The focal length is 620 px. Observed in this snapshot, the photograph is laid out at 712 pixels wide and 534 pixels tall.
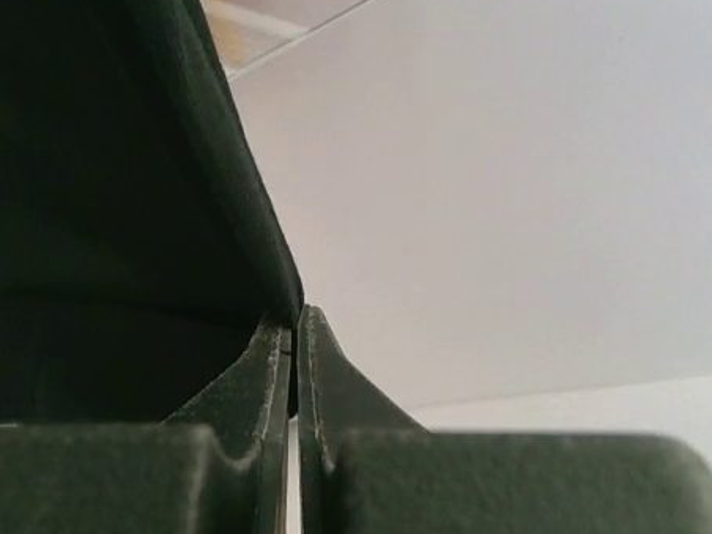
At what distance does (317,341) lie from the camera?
0.116 meters

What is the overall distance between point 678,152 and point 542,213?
120mm

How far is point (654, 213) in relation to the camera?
54.7 centimetres

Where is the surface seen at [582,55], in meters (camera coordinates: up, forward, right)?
(0.174, 0.516, 0.185)

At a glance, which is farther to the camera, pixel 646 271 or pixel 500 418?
pixel 500 418

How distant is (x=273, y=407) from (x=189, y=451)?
0.053 metres

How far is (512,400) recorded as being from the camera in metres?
0.675

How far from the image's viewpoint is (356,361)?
75.6 cm

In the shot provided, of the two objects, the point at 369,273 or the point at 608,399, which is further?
the point at 369,273

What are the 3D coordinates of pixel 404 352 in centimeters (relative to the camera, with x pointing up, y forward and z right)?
(-9.7, 72.1, 5.3)

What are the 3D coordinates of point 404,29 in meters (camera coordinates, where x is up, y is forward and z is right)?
(0.217, 0.560, 0.043)

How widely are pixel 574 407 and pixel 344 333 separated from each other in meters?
0.261

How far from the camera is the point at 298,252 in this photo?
0.720 meters

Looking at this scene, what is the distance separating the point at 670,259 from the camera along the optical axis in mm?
558

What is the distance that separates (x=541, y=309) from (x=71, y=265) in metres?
0.496

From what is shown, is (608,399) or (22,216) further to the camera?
(608,399)

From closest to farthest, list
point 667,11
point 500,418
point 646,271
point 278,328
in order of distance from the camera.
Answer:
point 278,328 → point 667,11 → point 646,271 → point 500,418

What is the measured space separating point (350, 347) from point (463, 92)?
0.333m

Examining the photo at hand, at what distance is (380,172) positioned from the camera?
0.632 metres

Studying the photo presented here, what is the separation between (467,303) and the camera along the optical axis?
660 millimetres

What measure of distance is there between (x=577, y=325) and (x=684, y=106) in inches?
8.74

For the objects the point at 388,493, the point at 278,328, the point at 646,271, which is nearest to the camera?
the point at 388,493

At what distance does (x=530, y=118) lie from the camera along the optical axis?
553 mm
